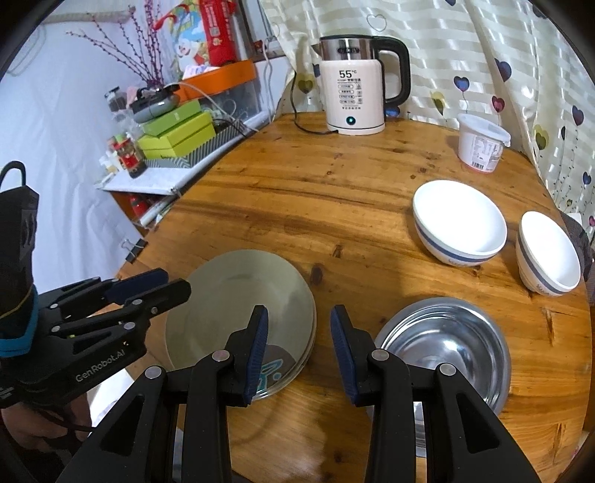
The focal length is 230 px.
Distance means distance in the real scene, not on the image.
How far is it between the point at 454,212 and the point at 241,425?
313 millimetres

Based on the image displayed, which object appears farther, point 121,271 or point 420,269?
point 121,271

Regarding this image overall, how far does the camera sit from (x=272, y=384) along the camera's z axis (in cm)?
15.2

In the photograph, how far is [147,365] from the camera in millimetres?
204

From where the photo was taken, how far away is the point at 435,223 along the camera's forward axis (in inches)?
8.41

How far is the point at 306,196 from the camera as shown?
33.6 cm

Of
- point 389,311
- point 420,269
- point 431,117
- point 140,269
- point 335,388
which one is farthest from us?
point 431,117

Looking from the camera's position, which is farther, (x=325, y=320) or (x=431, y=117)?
(x=431, y=117)

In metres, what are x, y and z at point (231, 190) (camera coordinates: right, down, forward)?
(-0.118, -0.110, 0.388)

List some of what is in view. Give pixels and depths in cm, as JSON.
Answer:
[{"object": "white plastic tub", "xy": [479, 143], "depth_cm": 27.5}, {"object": "patterned plate", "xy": [273, 365], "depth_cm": 16.3}, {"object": "larger", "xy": [459, 220], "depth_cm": 21.5}, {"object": "steel bowl", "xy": [446, 345], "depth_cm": 16.2}, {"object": "white electric kettle", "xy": [353, 93], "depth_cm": 38.0}, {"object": "table", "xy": [316, 185], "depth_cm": 35.0}]

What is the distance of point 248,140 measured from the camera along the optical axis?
535 millimetres

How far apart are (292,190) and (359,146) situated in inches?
7.44

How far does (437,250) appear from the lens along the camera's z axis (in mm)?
184

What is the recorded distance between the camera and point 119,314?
0.322 feet

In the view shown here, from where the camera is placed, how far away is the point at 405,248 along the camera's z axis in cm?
24.6

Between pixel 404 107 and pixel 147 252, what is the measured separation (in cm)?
69.4

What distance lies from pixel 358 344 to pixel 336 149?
1.372ft

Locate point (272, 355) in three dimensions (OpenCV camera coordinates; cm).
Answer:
(-2.0, 8.3, 17.2)
